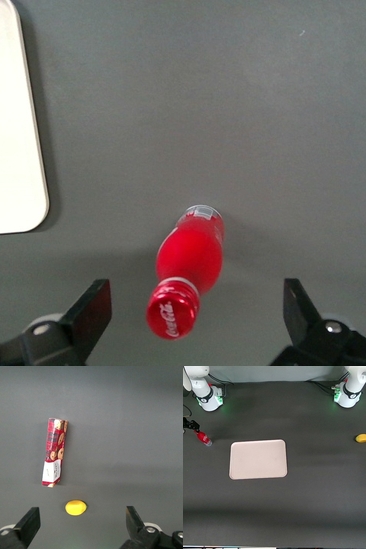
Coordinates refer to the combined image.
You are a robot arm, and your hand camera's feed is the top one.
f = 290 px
Measured at the fingertips, my distance to the pale tray located at x=3, y=137 is 31.2cm.
